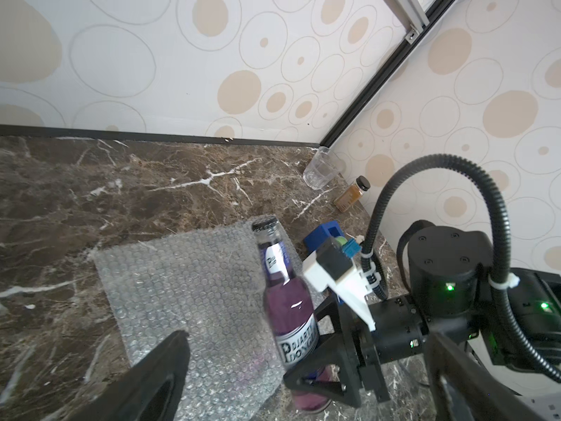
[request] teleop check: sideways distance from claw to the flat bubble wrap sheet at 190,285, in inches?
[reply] Left by 6.5 in
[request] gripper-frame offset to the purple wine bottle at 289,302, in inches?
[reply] Left by 0.7 in, down by 3.6 in and forward by 4.1 in
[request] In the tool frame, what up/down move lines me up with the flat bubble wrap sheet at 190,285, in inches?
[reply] Down by 6.1 in
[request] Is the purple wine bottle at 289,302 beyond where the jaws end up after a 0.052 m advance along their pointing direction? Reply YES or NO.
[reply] YES
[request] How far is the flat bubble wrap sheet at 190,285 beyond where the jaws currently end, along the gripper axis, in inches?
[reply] 7.7 in
